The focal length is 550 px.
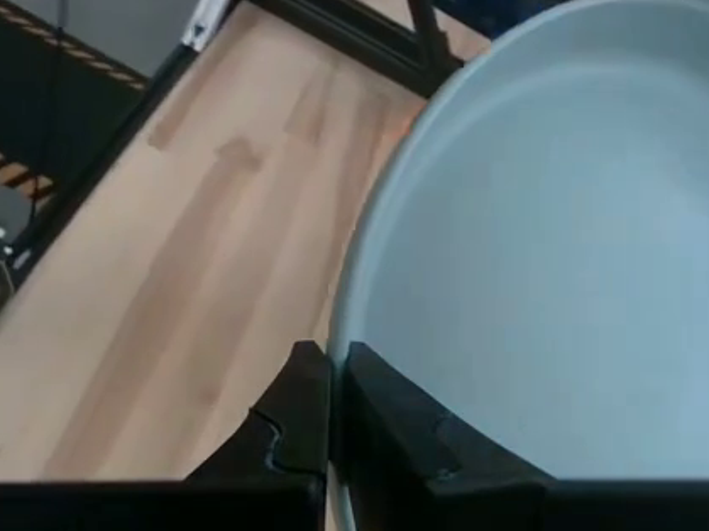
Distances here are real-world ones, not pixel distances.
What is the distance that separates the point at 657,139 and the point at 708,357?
0.058 m

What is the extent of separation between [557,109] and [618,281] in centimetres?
4.5

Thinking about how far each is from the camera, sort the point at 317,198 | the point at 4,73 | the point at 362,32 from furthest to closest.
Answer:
the point at 4,73
the point at 362,32
the point at 317,198

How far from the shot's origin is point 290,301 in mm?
401

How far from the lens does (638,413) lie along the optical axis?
5.71 inches

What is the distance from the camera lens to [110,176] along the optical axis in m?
0.387

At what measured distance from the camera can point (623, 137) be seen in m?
0.139

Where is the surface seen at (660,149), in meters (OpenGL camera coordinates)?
(0.075, 0.028, -0.143)

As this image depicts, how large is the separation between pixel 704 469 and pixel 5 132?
1323 mm

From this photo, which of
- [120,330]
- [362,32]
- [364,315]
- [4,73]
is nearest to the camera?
[364,315]

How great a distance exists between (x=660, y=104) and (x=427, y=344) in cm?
8.3

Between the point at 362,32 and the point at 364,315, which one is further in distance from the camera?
the point at 362,32

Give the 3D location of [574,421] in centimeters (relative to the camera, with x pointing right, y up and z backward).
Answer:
(5.3, -3.8, -14.0)

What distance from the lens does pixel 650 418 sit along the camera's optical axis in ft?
0.478

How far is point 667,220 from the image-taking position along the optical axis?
5.73 inches

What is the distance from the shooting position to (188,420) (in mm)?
325

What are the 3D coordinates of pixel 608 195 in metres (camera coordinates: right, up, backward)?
(0.061, 0.017, -0.140)

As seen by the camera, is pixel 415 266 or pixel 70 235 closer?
pixel 415 266

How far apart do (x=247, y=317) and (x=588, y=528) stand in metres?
0.354

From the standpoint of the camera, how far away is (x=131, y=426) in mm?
308

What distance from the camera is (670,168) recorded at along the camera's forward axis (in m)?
0.144

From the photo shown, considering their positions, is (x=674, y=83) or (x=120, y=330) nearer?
(x=674, y=83)

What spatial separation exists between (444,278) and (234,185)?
33.6cm
